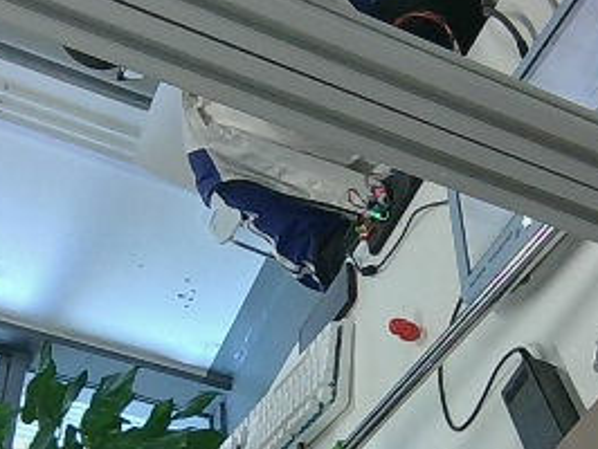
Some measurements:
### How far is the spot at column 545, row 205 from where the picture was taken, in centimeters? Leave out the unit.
56.2

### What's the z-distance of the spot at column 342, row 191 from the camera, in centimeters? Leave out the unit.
165.0

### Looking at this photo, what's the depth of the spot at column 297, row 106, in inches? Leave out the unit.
20.5

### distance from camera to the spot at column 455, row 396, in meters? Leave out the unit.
1.026

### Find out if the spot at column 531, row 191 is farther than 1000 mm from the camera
no

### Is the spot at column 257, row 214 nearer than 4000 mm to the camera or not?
yes

